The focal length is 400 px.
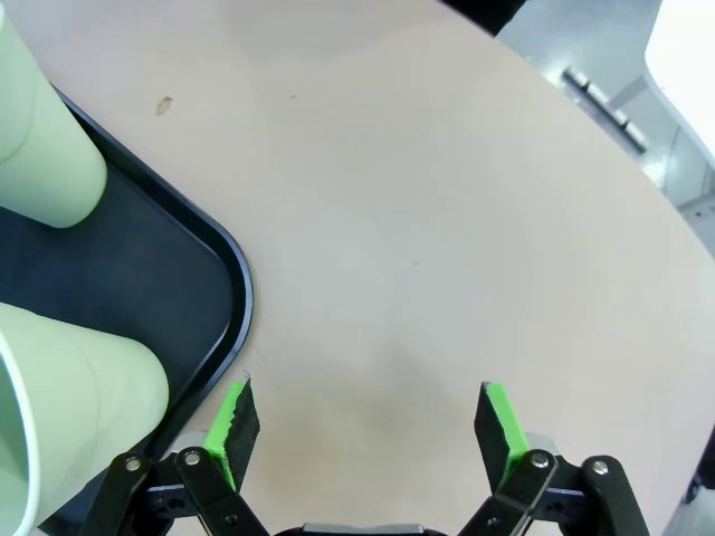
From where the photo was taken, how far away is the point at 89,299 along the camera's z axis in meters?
0.232

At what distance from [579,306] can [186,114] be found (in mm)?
326

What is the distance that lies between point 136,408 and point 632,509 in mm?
205

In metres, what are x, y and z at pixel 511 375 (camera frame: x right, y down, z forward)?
(0.105, 0.065, 0.262)

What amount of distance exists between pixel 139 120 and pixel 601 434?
430 millimetres

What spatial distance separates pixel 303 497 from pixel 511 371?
0.533 ft

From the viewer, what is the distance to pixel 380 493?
0.239 m

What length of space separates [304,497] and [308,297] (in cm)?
12.9

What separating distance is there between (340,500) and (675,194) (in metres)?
1.847

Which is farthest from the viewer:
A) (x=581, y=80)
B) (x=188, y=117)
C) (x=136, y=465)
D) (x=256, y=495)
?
(x=581, y=80)

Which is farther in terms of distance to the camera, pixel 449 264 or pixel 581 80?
pixel 581 80

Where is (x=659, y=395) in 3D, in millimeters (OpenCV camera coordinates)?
(265, 100, 278)

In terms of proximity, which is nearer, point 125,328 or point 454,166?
point 125,328

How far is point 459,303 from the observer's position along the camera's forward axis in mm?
265

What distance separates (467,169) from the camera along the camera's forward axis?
0.281m

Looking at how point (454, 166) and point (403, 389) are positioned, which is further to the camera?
point (454, 166)

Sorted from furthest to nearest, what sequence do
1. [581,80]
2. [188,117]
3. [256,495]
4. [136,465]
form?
[581,80]
[188,117]
[256,495]
[136,465]

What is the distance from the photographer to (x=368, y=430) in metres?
0.245

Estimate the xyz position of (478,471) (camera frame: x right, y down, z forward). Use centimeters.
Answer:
(8.2, 13.0, 24.9)

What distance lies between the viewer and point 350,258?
0.260 m

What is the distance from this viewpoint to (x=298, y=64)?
27.7cm

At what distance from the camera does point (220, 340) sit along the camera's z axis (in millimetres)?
240

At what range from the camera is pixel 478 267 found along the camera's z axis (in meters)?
0.270
